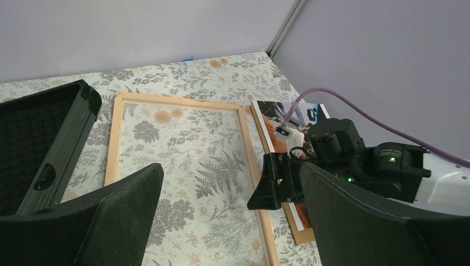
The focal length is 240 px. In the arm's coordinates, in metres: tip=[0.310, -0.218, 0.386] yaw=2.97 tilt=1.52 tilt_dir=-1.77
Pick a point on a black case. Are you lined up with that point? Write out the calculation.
Black case: at (47, 119)
Spot straight below the gripper: (160, 261)
Error right in the image ≈ -0.219 m
Error up in the image ≈ 0.167 m
Image right, in the arm's axes = (cos(yaw), sin(yaw)) = (cos(2.97), sin(2.97)) = (-0.985, 0.171)
Image up, in the arm's axes = (-sin(yaw), cos(yaw)) = (-0.171, -0.985)
Move = error right · image right + error up · image up = -0.219 · (-0.985, 0.171) + 0.167 · (-0.171, -0.985) = (0.187, -0.202) m
Goal = tip + move = (0.310, -0.218) + (0.187, -0.202) = (0.497, -0.420) m
Distance to move = √(0.187² + (-0.202)²) = 0.275 m
Lined up (within 0.02 m)? 0.275 ≥ 0.02, so no
